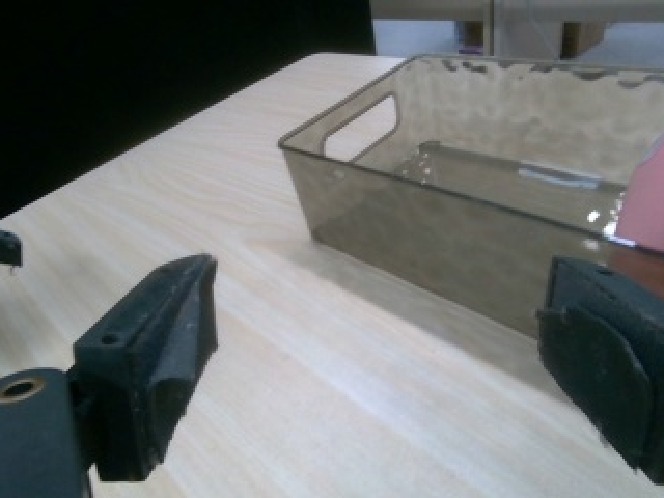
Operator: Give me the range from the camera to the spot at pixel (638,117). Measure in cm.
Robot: about 27.1 cm
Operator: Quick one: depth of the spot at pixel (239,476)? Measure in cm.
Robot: about 20.5 cm
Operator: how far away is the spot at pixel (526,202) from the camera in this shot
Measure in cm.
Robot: about 30.6 cm
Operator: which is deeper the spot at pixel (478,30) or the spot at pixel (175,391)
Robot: the spot at pixel (478,30)
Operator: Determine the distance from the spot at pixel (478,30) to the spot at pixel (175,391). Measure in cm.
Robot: about 245.2 cm
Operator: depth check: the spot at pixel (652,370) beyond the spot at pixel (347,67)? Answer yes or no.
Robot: no
